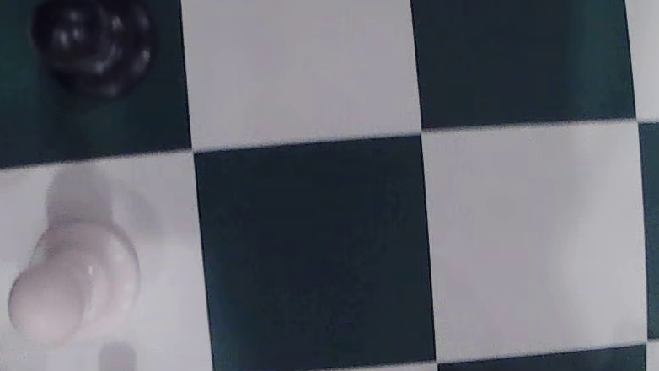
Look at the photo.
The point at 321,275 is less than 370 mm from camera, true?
yep
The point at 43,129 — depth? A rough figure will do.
about 167 mm
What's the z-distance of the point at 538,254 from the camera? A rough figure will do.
about 169 mm
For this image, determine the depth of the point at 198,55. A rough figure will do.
about 167 mm
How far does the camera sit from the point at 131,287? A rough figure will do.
about 165 mm
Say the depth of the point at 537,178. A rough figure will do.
about 169 mm
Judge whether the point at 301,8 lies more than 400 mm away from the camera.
nope
